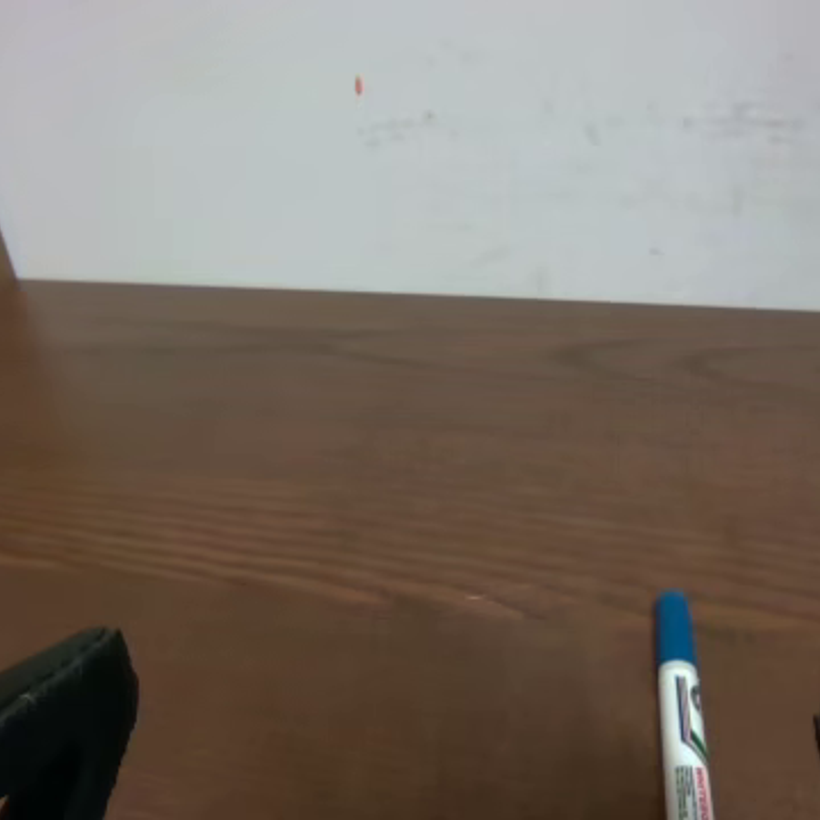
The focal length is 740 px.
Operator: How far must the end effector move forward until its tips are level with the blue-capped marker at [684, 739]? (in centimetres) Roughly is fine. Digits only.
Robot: 10
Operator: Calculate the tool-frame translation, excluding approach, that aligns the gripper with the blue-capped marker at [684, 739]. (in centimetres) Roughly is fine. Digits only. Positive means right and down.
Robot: +7, +14
